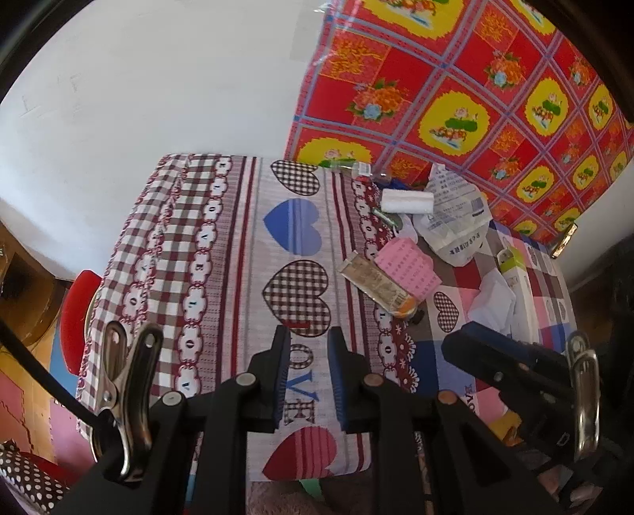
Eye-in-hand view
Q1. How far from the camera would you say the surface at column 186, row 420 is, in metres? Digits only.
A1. 0.059

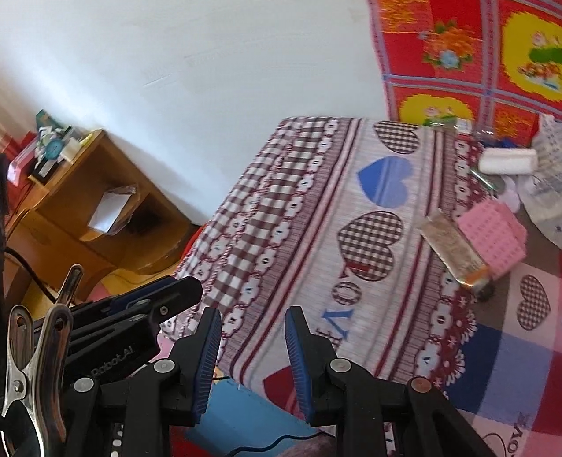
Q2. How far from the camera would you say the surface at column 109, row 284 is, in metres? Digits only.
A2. 1.544

